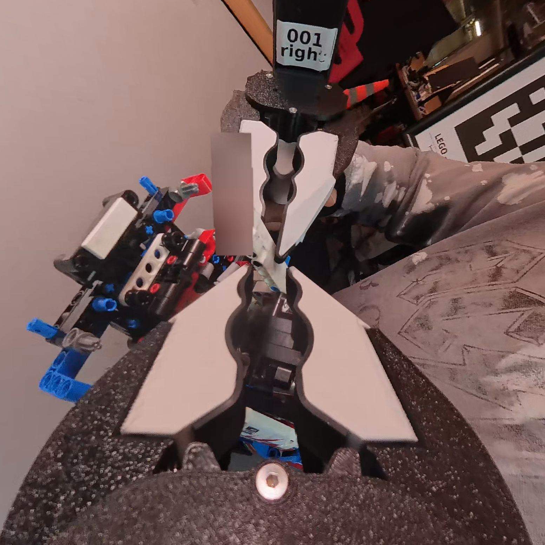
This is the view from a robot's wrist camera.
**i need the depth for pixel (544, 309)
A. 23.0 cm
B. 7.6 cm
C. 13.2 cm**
A.

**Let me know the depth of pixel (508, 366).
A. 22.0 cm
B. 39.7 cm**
A.

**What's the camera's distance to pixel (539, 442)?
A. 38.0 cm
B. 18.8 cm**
B.

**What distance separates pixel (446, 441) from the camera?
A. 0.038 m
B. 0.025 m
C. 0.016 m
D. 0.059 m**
D.

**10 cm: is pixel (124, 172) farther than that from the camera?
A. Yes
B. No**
A.

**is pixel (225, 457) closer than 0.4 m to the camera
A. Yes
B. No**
A.

